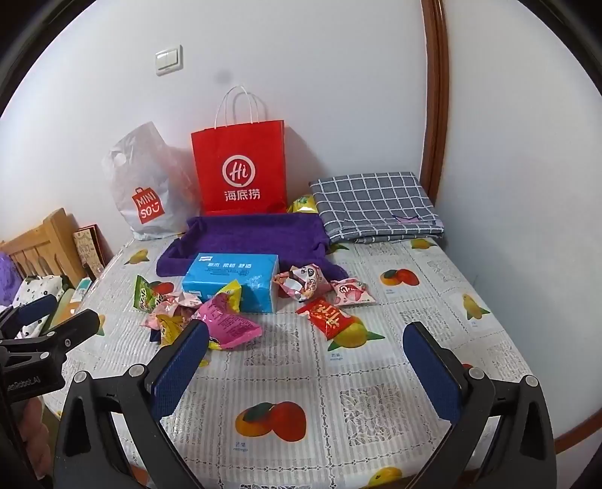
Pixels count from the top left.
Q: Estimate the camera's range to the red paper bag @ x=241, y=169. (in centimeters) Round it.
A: around 53 cm
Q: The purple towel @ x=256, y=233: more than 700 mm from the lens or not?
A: no
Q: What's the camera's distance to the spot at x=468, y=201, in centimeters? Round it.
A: around 53 cm
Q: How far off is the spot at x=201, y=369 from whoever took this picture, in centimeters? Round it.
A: around 27 cm
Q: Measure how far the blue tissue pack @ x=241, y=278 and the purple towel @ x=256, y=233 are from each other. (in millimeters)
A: around 245 mm
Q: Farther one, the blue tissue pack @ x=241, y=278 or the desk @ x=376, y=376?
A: the blue tissue pack
